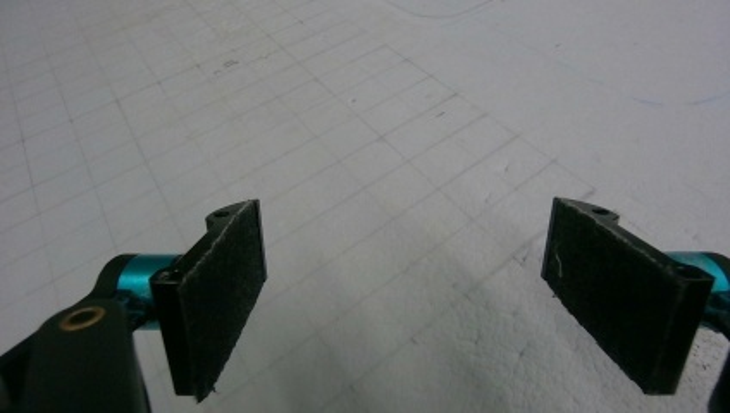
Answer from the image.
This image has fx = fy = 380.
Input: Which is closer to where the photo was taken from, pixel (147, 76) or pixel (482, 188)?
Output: pixel (482, 188)
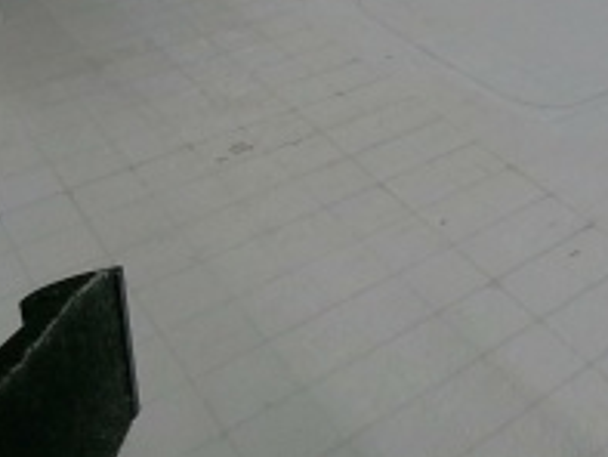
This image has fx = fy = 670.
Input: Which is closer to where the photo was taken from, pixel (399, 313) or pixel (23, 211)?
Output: pixel (399, 313)
